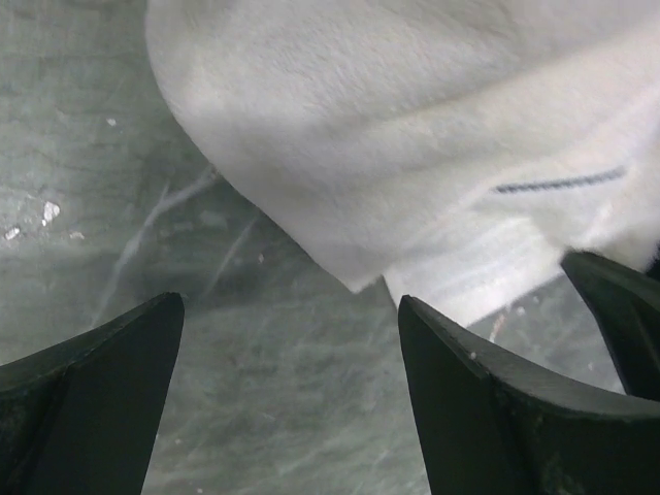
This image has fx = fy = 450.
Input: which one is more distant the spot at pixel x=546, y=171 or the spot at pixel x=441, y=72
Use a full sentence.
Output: Of the spot at pixel x=546, y=171 and the spot at pixel x=441, y=72, the one sitting further away is the spot at pixel x=546, y=171.
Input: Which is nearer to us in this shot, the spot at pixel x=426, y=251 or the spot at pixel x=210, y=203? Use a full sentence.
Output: Comparing the spot at pixel x=426, y=251 with the spot at pixel x=210, y=203, the nearer to the camera is the spot at pixel x=210, y=203.
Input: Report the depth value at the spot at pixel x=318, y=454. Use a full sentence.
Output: In camera coordinates, the spot at pixel x=318, y=454 has a depth of 0.217 m.
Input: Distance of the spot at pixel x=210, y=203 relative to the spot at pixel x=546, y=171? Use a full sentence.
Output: In the real scene, the spot at pixel x=546, y=171 and the spot at pixel x=210, y=203 are separated by 0.121 m, point to point.
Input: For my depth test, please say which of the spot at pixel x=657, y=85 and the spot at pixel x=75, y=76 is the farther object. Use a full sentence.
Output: Between the spot at pixel x=657, y=85 and the spot at pixel x=75, y=76, the one lying at greater depth is the spot at pixel x=657, y=85.
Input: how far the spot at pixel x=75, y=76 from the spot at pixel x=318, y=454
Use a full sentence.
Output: The spot at pixel x=75, y=76 and the spot at pixel x=318, y=454 sit about 0.190 m from each other.
